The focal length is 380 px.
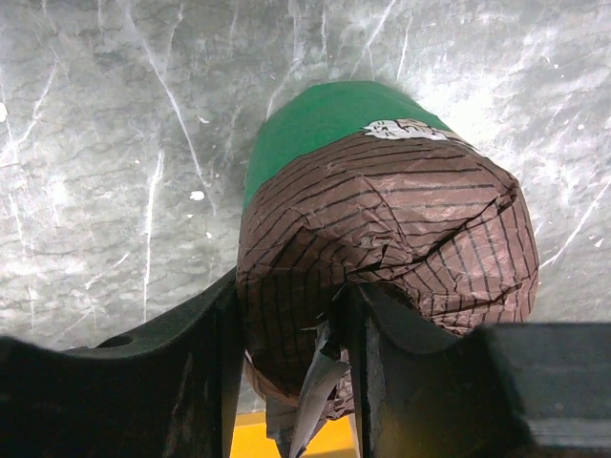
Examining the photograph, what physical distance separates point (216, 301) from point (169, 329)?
2.0 centimetres

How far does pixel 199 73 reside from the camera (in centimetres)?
18.9

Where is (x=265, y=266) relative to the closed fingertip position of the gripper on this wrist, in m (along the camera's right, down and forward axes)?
(-0.010, -0.006, -0.045)

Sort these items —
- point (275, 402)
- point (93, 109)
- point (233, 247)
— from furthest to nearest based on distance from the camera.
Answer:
point (233, 247) > point (93, 109) > point (275, 402)

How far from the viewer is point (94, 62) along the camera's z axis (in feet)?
0.60

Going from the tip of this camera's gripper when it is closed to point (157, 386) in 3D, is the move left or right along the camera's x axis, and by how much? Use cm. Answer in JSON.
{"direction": "left", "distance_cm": 2.0}

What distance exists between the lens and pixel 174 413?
6.4cm

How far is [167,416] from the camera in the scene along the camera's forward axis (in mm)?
63

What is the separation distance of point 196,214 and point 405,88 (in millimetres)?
142

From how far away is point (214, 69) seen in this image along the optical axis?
7.42 inches

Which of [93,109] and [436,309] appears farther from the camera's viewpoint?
[93,109]

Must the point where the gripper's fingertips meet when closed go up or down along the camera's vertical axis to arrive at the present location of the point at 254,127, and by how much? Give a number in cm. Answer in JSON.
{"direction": "up", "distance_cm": 7.1}

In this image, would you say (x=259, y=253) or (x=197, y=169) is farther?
(x=197, y=169)

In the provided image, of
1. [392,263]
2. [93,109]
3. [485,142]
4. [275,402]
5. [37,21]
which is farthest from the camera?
[485,142]

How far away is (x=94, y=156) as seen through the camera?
206mm

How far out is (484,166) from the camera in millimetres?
106

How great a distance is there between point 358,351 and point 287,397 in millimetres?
36

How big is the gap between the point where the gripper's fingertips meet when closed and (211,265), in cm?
12.4

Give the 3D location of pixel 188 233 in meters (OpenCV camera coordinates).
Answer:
(-0.079, 0.004, 0.239)

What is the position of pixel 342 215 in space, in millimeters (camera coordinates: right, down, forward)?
(8, -3, 100)

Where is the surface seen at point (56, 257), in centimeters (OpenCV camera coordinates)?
(-16.5, 2.0, 24.0)

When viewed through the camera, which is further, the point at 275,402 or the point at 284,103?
the point at 284,103

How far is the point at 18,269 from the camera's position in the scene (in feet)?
0.80

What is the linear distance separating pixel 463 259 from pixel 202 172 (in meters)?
0.16

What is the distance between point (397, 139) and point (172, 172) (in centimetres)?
14.9

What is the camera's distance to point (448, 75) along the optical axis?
0.20m

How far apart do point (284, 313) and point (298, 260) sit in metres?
0.02
